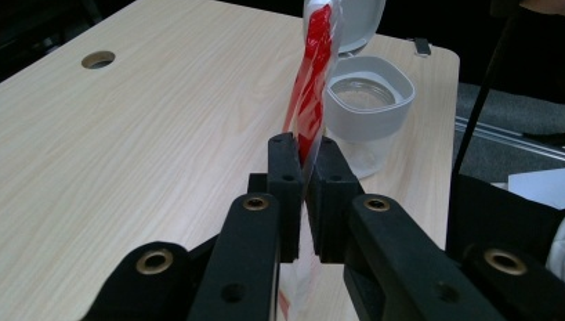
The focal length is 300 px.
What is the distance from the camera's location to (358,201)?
0.251ft

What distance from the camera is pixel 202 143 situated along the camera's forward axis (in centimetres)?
35.2

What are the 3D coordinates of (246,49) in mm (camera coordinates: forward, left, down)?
(478, 57, -178)

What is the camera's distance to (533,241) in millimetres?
346

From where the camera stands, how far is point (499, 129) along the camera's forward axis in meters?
1.23

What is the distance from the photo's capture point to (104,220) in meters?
0.29

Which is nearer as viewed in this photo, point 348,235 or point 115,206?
point 348,235

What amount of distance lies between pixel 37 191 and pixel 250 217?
34.1cm

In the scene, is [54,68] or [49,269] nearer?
[49,269]

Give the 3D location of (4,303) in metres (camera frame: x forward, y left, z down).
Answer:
(0.240, 0.224, 0.115)

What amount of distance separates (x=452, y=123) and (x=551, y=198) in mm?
798

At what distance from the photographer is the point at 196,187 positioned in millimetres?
313

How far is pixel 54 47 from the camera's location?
143.2cm

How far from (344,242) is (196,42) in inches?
19.12

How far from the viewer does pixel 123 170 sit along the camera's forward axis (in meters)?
0.33

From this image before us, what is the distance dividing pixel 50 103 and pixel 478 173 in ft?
4.11

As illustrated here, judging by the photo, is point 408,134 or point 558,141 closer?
point 408,134
